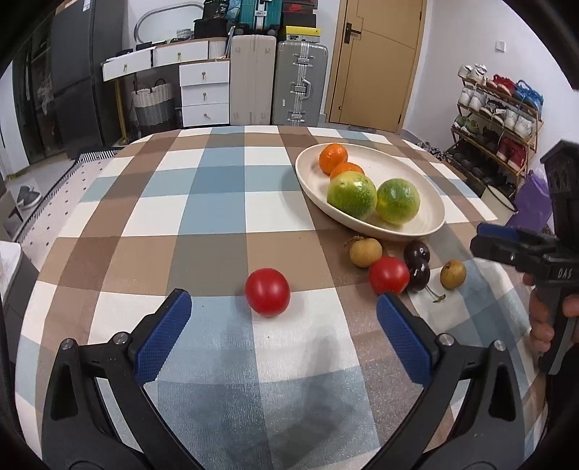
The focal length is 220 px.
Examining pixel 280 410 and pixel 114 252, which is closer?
pixel 280 410

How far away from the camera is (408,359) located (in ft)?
0.219

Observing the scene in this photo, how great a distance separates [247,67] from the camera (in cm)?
116.1

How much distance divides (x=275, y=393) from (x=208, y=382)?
0.041 metres

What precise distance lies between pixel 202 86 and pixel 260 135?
1235 mm

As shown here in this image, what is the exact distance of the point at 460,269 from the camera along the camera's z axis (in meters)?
0.153

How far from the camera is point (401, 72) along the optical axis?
5.292ft

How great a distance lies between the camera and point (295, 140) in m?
0.374

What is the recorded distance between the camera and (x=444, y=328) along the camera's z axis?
0.137 meters

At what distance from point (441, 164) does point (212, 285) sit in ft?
1.718

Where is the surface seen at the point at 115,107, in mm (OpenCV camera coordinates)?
(-1321, -940, 1193)

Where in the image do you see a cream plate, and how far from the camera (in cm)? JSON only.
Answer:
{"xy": [426, 181], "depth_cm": 26.5}

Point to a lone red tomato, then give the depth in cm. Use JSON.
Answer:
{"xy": [267, 292], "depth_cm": 13.1}

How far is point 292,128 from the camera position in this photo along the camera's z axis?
0.421 meters

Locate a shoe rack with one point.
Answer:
[496,109]

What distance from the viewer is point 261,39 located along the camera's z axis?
1.034m

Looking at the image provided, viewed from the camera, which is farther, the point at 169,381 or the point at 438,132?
the point at 438,132

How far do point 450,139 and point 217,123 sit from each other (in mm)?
1962

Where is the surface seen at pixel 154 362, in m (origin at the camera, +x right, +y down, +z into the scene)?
(-0.049, 0.051, 0.062)

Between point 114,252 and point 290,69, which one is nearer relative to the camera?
point 114,252
